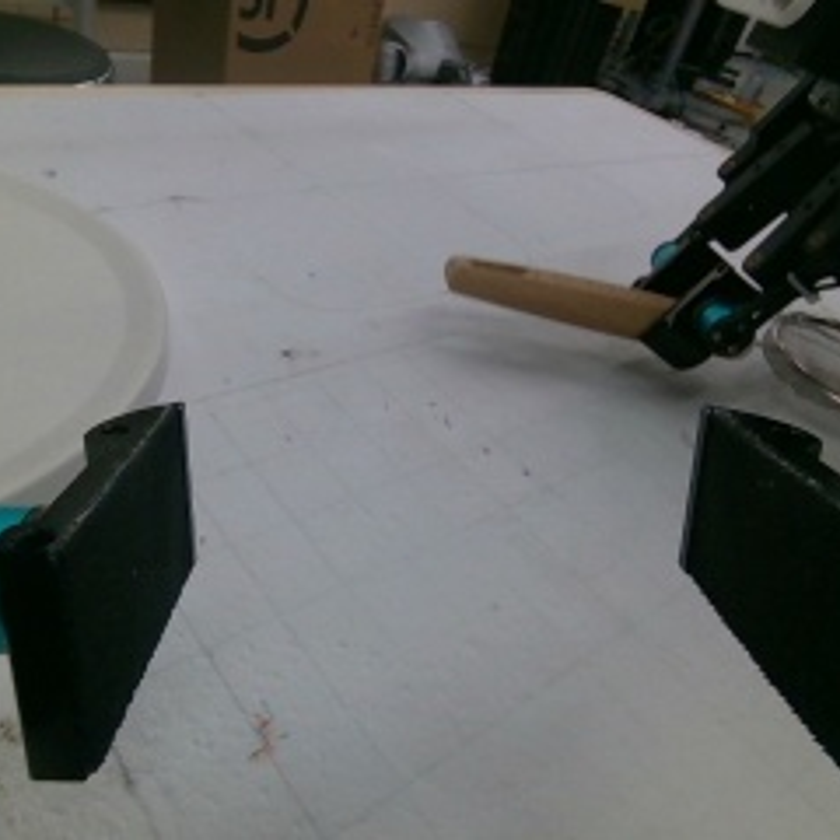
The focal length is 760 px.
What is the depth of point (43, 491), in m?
0.187
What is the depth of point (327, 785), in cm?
15.2
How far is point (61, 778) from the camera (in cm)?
7.2
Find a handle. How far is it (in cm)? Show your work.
Location: (554, 295)
Edge pixels: (445, 267), (652, 319)
Apparent size = √((652 − 445)² + (319 − 267)²) = 213 px
Actual size ≈ 8.1 cm
Distance from the camera = focal length × actual size ÷ apparent size = 760 × 8.1 ÷ 213 = 28.9 cm
